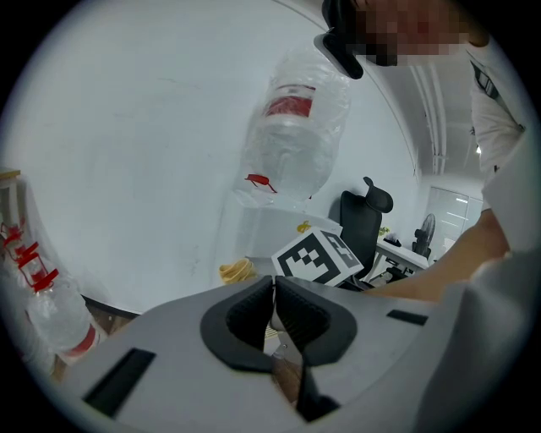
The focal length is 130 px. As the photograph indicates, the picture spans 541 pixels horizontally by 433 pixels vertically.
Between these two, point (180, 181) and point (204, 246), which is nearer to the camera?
point (180, 181)

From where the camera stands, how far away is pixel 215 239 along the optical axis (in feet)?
1.483

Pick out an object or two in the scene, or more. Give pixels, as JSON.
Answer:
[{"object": "white wall", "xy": [127, 153]}, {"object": "cloth", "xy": [237, 270]}]

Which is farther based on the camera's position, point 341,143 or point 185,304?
point 341,143

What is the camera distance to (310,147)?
0.253 m

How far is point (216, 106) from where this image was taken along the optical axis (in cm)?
33.2

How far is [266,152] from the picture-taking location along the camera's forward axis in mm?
261

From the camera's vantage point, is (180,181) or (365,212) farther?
(365,212)

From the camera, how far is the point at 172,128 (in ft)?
0.989

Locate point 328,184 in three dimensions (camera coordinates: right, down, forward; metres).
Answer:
(0.299, -0.156, 0.618)

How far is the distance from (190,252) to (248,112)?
55.5cm

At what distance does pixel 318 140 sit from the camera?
25.1 cm

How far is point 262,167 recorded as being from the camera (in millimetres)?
272

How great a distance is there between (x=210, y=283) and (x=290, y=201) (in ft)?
1.611

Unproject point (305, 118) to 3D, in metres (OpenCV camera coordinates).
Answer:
(0.075, -0.208, 0.232)

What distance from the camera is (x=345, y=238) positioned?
599 mm

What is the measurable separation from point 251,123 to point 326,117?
0.269 m

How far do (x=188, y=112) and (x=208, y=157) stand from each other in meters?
0.173
